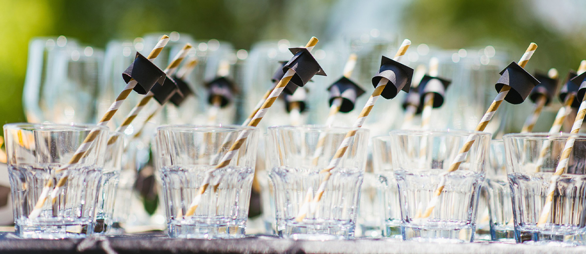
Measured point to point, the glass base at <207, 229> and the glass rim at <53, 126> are sixteen centimetres apart.
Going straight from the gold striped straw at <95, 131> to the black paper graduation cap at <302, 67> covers eighteen centimetres.
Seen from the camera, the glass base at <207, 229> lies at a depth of seventy-two centimetres.
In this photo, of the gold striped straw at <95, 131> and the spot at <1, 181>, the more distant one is the spot at <1, 181>.
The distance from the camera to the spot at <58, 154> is seventy-two centimetres.
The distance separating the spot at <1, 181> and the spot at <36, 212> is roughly fifteen centimetres.
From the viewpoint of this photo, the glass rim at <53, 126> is seventy-three centimetres away.
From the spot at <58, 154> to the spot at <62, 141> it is one centimetre.
